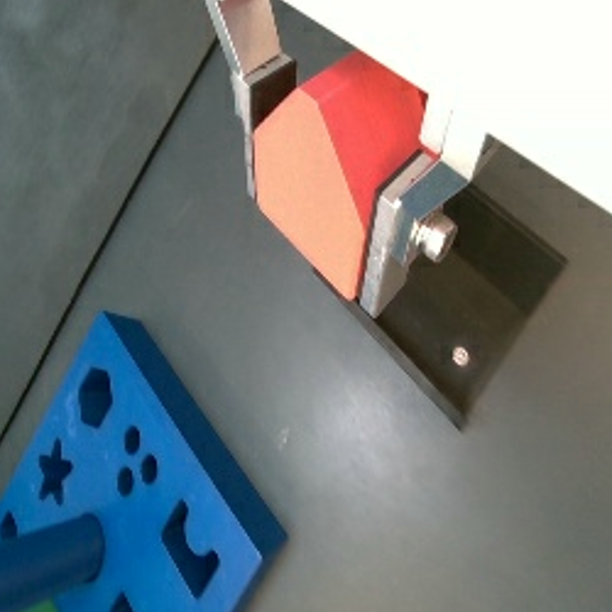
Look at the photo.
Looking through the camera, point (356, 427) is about 12.2 inches away.
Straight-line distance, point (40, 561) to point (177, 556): 3.8 inches.
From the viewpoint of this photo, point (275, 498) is 12.8 inches away.
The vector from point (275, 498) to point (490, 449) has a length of 6.8 inches.
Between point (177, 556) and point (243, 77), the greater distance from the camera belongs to point (177, 556).
